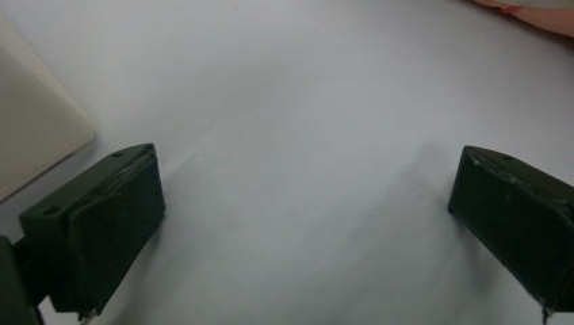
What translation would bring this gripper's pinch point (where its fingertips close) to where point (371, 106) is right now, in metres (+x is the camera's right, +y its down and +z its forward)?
(0.023, -0.024, 0.002)

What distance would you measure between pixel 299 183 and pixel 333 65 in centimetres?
5.7

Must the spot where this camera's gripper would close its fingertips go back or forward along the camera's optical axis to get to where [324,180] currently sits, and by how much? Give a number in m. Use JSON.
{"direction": "back", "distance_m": 0.019}

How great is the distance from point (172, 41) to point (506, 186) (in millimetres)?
116

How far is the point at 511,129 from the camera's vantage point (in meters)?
0.102

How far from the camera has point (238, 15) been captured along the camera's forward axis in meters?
0.125

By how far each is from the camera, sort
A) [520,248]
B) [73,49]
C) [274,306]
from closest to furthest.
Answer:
[520,248] < [274,306] < [73,49]

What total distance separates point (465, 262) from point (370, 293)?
0.093 feet

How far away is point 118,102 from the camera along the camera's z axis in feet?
0.329

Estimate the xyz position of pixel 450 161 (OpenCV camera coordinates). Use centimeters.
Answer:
(5.3, 0.0, 9.6)

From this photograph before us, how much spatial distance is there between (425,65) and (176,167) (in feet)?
0.344

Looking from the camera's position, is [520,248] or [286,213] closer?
[520,248]

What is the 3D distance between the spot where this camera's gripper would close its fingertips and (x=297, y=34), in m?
0.059

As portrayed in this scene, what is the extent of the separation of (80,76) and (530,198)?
137 mm

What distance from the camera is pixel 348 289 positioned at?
88mm

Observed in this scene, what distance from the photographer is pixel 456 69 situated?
12.3 cm

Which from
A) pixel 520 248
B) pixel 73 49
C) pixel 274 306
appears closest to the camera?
pixel 520 248

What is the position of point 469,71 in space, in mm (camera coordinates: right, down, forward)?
(77, -39, 123)

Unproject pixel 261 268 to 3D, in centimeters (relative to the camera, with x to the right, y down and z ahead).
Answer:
(-0.8, 3.3, 9.0)

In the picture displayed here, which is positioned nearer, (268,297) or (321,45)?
(268,297)

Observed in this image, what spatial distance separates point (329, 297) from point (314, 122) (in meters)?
0.055

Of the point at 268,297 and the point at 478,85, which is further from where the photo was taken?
the point at 478,85

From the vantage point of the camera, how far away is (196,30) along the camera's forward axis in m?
0.114

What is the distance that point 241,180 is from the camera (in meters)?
0.091

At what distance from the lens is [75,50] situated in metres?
0.108

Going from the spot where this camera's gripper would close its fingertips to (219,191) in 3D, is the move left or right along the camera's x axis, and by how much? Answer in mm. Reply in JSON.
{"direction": "left", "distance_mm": 30}

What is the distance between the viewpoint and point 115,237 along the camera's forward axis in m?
0.064
